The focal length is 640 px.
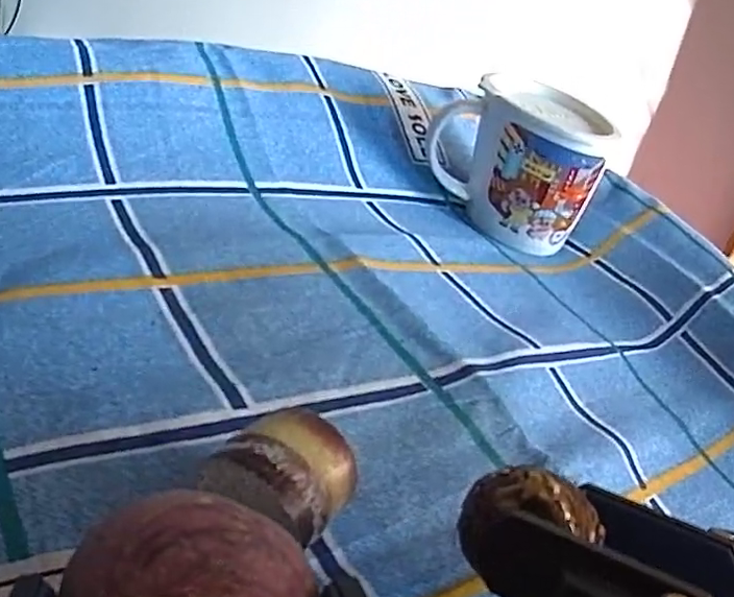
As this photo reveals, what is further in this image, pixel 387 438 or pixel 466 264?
pixel 466 264

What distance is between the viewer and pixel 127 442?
0.549 ft

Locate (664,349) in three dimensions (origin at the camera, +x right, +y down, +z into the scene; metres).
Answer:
(0.189, 0.021, 0.370)

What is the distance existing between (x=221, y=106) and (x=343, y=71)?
0.381 feet

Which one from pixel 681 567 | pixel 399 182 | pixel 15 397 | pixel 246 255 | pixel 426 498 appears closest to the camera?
pixel 681 567

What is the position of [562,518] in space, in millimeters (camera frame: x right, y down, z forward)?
(48, 48, 138)

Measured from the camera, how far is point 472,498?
0.471ft

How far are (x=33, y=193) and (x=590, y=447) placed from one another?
0.27 m

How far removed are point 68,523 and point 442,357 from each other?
160 mm

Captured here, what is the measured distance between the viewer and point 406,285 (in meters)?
0.30

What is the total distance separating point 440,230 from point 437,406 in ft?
0.60

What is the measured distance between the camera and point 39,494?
0.14 m

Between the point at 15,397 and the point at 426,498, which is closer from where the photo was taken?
the point at 15,397

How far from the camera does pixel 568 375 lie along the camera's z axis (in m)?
0.29

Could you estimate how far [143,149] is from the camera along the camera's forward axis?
12.33 inches

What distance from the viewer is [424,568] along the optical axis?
0.17 meters

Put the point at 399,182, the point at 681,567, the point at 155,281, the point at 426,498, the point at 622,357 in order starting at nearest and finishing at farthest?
1. the point at 681,567
2. the point at 426,498
3. the point at 155,281
4. the point at 622,357
5. the point at 399,182

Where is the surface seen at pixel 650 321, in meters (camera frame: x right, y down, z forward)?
(0.185, 0.006, 0.385)

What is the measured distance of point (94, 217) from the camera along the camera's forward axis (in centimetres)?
26.7

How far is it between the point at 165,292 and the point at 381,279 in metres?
0.10

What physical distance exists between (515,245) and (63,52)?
297 millimetres

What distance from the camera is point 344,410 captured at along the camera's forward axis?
8.31 inches

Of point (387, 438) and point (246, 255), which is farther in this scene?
point (246, 255)
